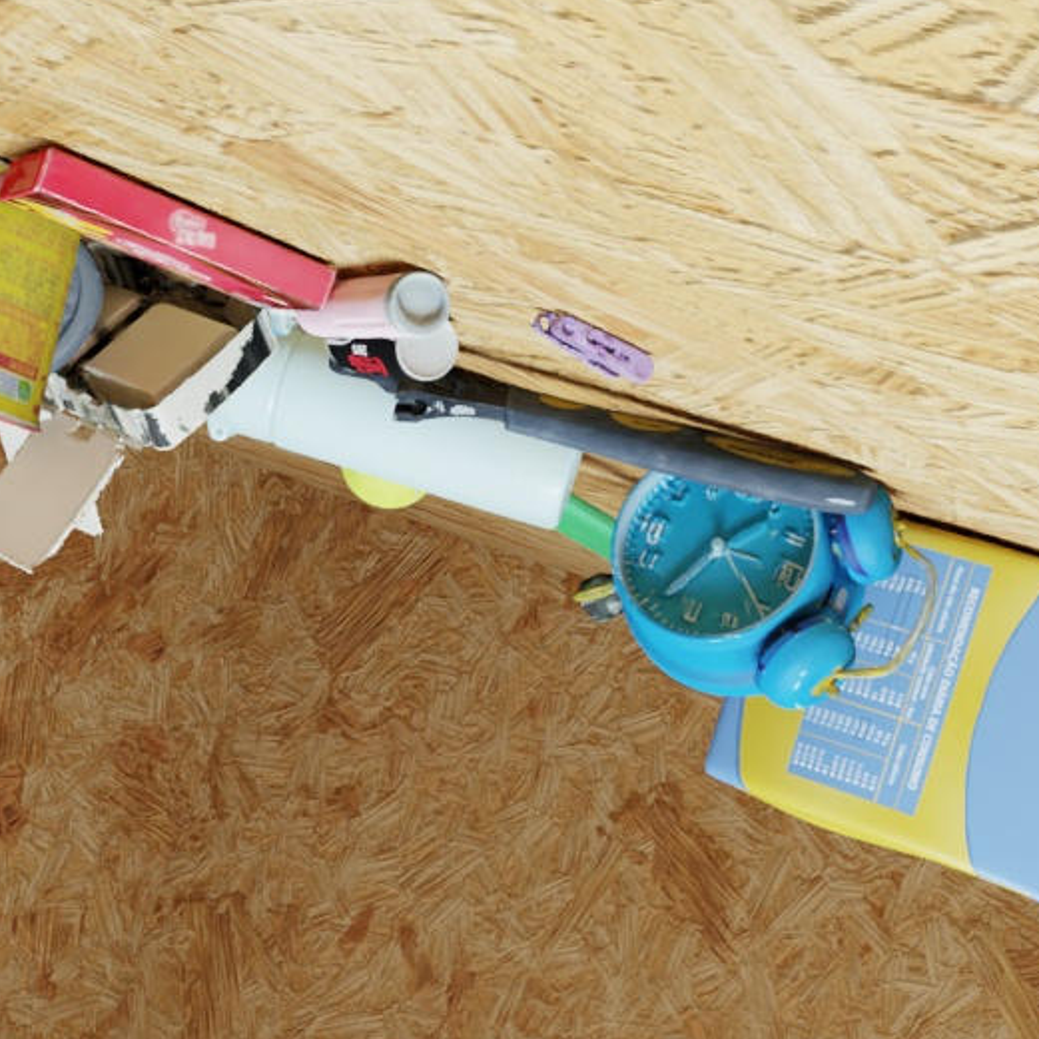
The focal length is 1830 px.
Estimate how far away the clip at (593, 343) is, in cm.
71.0
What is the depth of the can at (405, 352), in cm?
83.8
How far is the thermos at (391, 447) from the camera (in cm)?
98.1
